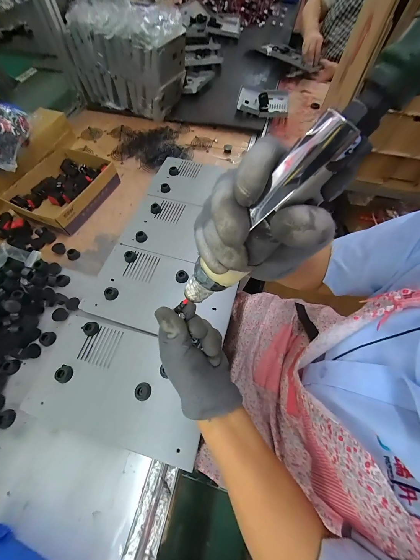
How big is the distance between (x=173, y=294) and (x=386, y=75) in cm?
36.4

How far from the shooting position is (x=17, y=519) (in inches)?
10.82

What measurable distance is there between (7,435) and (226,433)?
0.335 meters

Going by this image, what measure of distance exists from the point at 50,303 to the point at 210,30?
1110 millimetres

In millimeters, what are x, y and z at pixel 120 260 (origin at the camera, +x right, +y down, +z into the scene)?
(-183, -40, 433)

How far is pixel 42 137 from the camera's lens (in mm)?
514

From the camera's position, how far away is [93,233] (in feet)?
1.569

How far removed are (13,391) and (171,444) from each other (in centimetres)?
26.5

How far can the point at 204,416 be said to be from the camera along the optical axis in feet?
0.723

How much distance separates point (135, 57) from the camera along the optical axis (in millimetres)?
532

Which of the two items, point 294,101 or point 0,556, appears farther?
point 294,101

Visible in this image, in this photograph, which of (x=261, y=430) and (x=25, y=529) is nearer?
(x=25, y=529)

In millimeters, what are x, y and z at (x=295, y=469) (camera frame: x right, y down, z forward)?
(134, 300, 350)

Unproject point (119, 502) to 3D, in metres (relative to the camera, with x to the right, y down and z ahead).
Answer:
(-0.122, 0.297, 0.289)

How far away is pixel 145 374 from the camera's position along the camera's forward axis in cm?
34.9

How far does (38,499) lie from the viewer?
284 mm

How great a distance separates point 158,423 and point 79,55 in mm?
928

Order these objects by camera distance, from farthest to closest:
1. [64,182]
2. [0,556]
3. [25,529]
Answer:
[64,182], [25,529], [0,556]

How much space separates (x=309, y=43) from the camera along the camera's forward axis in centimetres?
79.2

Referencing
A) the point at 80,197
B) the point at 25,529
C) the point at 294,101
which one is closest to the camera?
the point at 25,529

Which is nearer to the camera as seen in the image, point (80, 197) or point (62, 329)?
point (62, 329)

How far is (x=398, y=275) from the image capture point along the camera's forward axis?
0.224 meters

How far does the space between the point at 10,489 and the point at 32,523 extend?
5.4cm
